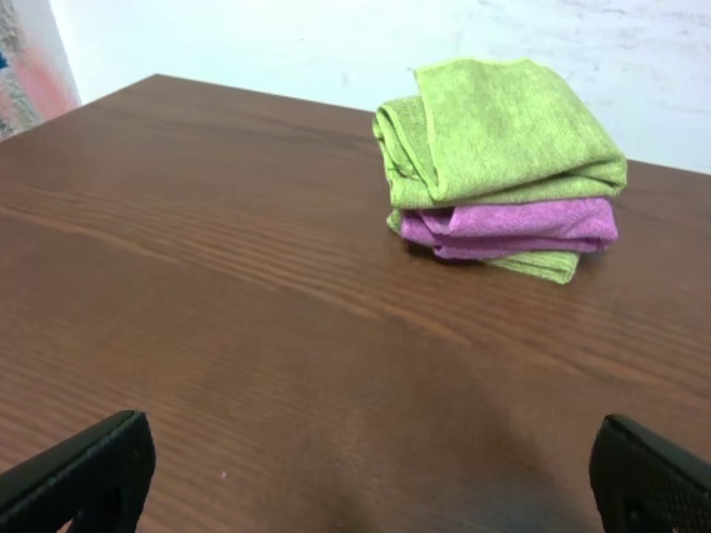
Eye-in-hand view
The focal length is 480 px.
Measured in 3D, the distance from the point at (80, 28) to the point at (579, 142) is 79 centimetres.
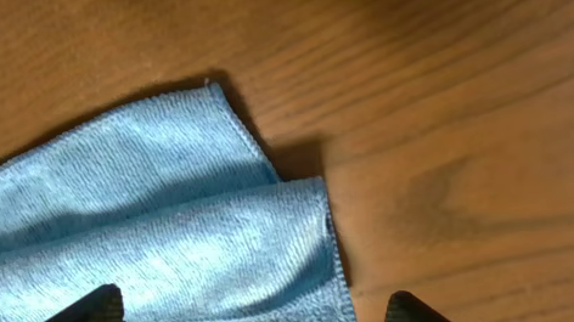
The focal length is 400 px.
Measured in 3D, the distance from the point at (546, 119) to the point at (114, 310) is 17 centimetres.
